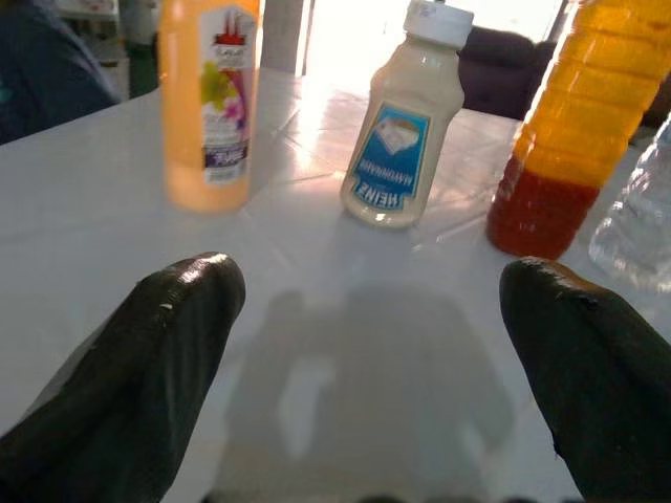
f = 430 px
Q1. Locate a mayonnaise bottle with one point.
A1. [404, 135]

